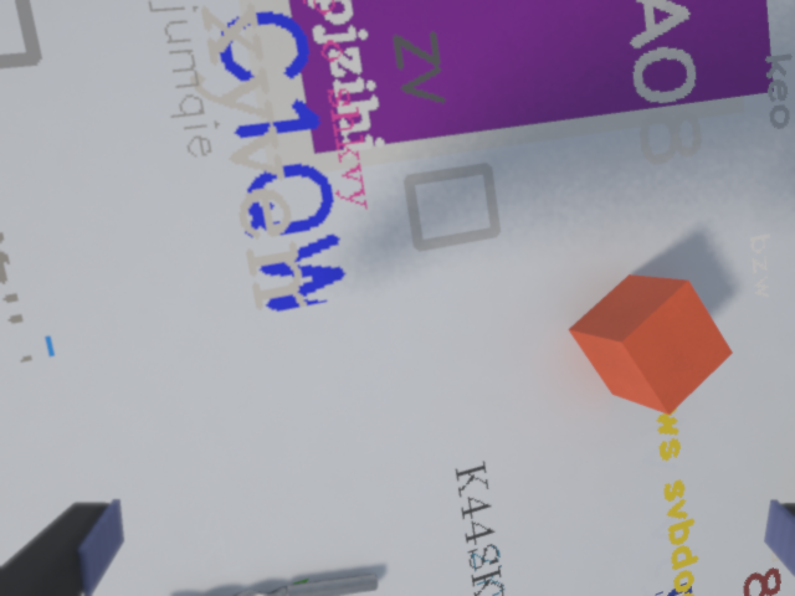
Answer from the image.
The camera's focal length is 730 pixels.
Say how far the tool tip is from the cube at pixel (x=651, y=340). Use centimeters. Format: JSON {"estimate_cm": 10.6}
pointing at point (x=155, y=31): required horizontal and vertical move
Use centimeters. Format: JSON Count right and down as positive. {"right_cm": -6.7, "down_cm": -8.3}
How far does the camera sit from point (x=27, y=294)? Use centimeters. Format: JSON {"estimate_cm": 17.6}
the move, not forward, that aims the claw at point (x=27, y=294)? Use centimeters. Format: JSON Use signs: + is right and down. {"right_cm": -9.6, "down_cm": -2.1}
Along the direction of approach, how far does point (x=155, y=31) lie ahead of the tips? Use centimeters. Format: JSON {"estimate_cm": 8.5}
